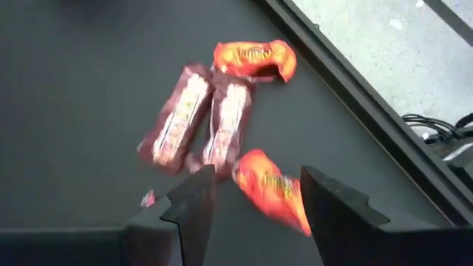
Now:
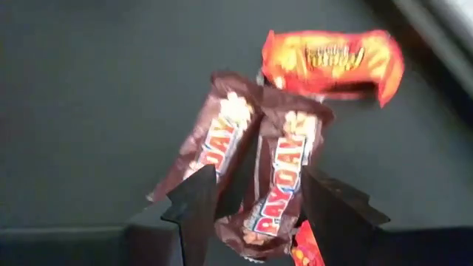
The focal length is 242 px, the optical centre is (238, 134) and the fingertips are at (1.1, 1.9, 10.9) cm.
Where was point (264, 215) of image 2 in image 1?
[216, 145]
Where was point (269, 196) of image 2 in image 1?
[218, 133]
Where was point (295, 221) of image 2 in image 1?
[237, 154]
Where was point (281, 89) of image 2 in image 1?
[225, 73]
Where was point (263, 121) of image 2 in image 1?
[214, 91]
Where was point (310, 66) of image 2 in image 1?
[241, 59]
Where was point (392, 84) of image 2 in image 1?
[288, 67]
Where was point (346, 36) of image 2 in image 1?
[261, 44]
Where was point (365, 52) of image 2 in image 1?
[272, 50]
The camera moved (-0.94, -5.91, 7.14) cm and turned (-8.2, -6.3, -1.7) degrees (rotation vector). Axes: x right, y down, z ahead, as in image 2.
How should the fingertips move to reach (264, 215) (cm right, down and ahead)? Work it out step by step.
In image 1: (216, 145)
Lens distortion: small
With the camera's turn undone = (216, 145) rotated by (8.2, 6.3, 1.7) degrees = (243, 110)
Shift in y = 110 - 215 = -105 px
Pixels from centre = 110 - 134 = -24 px
Depth = (focal length · move down - pixels from centre · move ahead) / shift = (242 · (-5.91) - (-24) · 7.14) / (-105) = (-1430.22 - (-171.36)) / (-105) = -1258.86 / (-105) = 12.0 cm
Right of the camera = (x - centre x) · depth / focal length = (264 - 238) · 12.0 / 242 = 1.3 cm
Down from the camera = (y - centre y) · depth / focal length = (215 - 134) · 12.0 / 242 = 4.0 cm
Offset = (right, down, depth) - fingertips = (1.3, 4.0, 12.0) - (1.1, 1.9, 10.9) = (0.2, 2.1, 1.1) cm
If I closed now, would that point be between the fingertips? no
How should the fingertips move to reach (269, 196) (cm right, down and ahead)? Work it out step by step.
In image 1: (218, 133)
Lens distortion: small
With the camera's turn undone = (218, 133) rotated by (8.2, 6.3, 1.7) degrees = (245, 98)
Shift in y = 98 - 196 = -98 px
Pixels from centre = 98 - 134 = -36 px
Depth = (focal length · move down - pixels from centre · move ahead) / shift = (242 · (-5.91) - (-36) · 7.14) / (-98) = (-1430.22 - (-257.04)) / (-98) = -1173.18 / (-98) = 12.0 cm
Right of the camera = (x - centre x) · depth / focal length = (269 - 238) · 12.0 / 242 = 1.5 cm
Down from the camera = (y - centre y) · depth / focal length = (196 - 134) · 12.0 / 242 = 3.1 cm
Offset = (right, down, depth) - fingertips = (1.5, 3.1, 12.0) - (1.1, 1.9, 10.9) = (0.4, 1.2, 1.1) cm
If I closed now, would that point be between the fingertips? maybe
